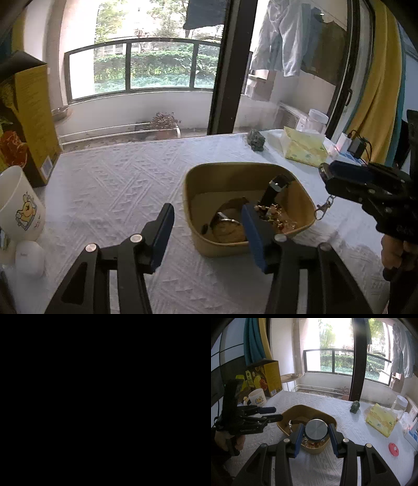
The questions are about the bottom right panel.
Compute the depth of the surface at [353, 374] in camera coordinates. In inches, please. About 16.8 in from the camera.
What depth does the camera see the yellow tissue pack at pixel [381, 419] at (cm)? That's 19.5 cm.
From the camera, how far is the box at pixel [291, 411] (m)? The depth is 0.267 m.
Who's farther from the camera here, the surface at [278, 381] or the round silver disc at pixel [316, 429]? The surface at [278, 381] is further.
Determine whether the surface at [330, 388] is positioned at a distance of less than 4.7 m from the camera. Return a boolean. true
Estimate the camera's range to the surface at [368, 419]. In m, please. Roughly 0.239 m from the viewpoint.
